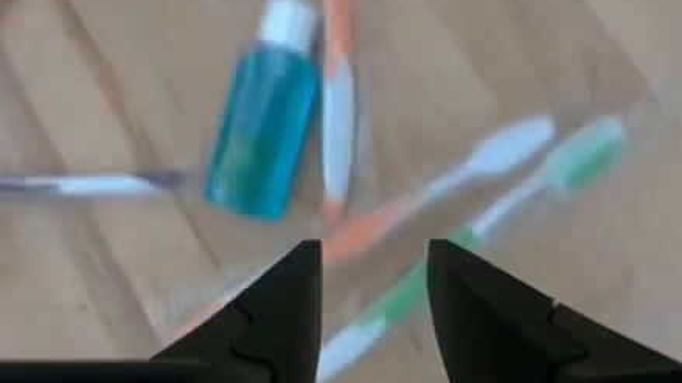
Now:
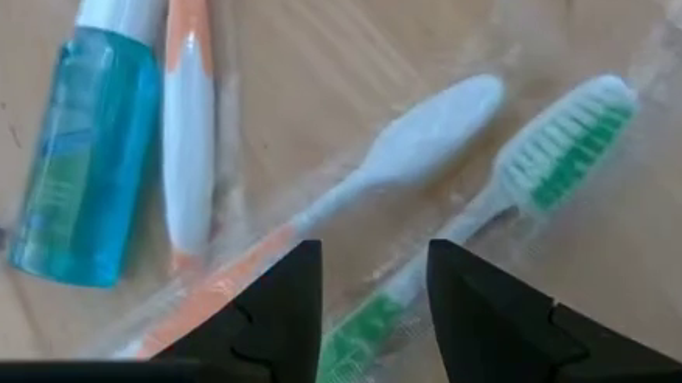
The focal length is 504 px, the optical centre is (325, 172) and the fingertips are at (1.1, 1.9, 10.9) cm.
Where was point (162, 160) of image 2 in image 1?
[321, 138]
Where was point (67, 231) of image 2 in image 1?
[256, 182]
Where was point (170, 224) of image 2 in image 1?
[325, 180]
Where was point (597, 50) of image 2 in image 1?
[608, 102]
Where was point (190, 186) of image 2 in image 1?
[339, 158]
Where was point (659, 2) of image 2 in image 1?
[646, 79]
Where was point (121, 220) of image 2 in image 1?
[290, 176]
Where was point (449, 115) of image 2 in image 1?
[519, 139]
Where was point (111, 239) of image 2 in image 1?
[278, 186]
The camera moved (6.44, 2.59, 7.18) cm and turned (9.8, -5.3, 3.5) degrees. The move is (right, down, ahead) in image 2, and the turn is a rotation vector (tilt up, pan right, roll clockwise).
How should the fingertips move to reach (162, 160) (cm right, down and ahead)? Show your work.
In image 1: (321, 138)
Lens distortion: small
Without the rotation = (321, 138) rotated by (-9.8, 5.3, -3.5) degrees = (368, 223)
Disparity in x = 368 - 162 = 206 px
Pixels from centre = 368 - 325 = 43 px
Depth = (focal length × move right - pixels from centre × move ahead) / disparity = (504 × 6.44 - 43 × 7.18) / 206 = (3245.76 - 308.74) / 206 = 2937.02 / 206 = 14.3 cm
Right of the camera = (x - centre x) × depth / focal length = (162 - 325) × 14.3 / 504 = -4.6 cm
Down from the camera = (y - centre y) × depth / focal length = (160 - 172) × 14.3 / 504 = -0.3 cm
Offset = (right, down, depth) - fingertips = (-4.6, -0.3, 14.3) - (1.1, 1.9, 10.9) = (-5.7, -2.2, 3.4) cm
Would the fingertips close on that exact spot? no
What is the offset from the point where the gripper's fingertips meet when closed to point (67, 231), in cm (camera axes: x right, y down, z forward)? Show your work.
In image 1: (256, 182)
Lens distortion: small
Without the rotation = (256, 182) rotated by (-9.8, 5.3, -3.5) degrees = (306, 272)
Disparity in x = 306 - 67 = 239 px
Pixels from centre = 306 - 325 = -19 px
Depth = (focal length × move right - pixels from centre × move ahead) / disparity = (504 × 6.44 - (-19) × 7.18) / 239 = (3245.76 - (-136.42)) / 239 = 3382.18 / 239 = 14.2 cm
Right of the camera = (x - centre x) × depth / focal length = (67 - 325) × 14.2 / 504 = -7.3 cm
Down from the camera = (y - centre y) × depth / focal length = (231 - 172) × 14.2 / 504 = 1.7 cm
Offset = (right, down, depth) - fingertips = (-7.3, 1.7, 14.2) - (1.1, 1.9, 10.9) = (-8.4, -0.2, 3.3) cm
Would the fingertips close on that exact spot? no
